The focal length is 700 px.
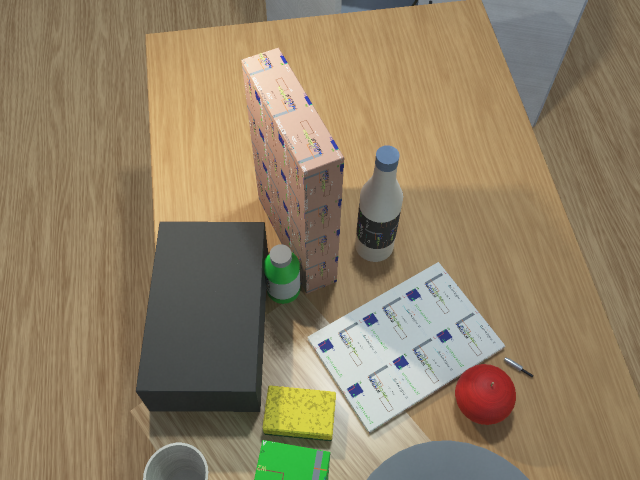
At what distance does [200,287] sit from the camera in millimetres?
954

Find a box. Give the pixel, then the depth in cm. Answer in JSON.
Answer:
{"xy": [295, 167], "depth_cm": 80.7}

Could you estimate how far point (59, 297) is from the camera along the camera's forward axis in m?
1.709

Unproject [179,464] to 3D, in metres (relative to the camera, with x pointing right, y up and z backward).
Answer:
(-0.180, -0.287, -0.894)

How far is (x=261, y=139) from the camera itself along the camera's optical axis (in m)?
0.931

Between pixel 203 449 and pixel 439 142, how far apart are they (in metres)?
0.629

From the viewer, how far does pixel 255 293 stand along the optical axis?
0.950 metres

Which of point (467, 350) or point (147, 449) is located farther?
point (147, 449)

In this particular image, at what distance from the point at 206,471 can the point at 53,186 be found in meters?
1.264

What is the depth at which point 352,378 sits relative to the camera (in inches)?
38.16

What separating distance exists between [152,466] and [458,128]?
0.738 m

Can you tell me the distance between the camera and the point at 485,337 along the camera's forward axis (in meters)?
1.001

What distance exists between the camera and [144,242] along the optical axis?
5.867 ft

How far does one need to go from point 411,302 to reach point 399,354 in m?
0.084

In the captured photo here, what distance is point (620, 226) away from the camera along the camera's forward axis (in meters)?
1.822

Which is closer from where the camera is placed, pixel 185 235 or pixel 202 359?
pixel 202 359

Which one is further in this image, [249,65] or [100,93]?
[100,93]

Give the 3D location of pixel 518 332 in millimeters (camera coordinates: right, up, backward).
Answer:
(289, -135, -1017)
